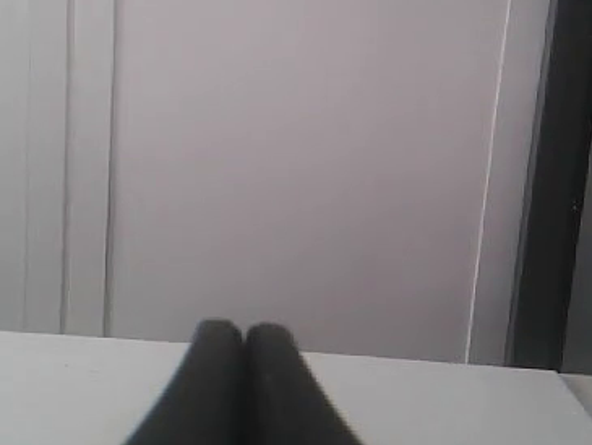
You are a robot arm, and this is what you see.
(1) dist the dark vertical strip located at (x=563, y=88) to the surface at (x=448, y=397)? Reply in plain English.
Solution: About 39.9 cm.
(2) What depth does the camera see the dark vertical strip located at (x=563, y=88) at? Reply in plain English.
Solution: Looks like 88.9 cm.
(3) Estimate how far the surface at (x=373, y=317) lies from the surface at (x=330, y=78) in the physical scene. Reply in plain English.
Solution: My estimate is 28.6 cm.
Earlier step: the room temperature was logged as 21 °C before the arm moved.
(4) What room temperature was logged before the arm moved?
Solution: The logged room temperature was 21 °C.
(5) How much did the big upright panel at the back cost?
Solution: I can't tell from the photo.
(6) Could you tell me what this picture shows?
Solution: It shows the tips of a dark gripper in front of a bare, pale surface, with a plain upright panel and some vertical strips behind it.
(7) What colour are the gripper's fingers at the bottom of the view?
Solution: The gripper's fingers are black or very dark grey.
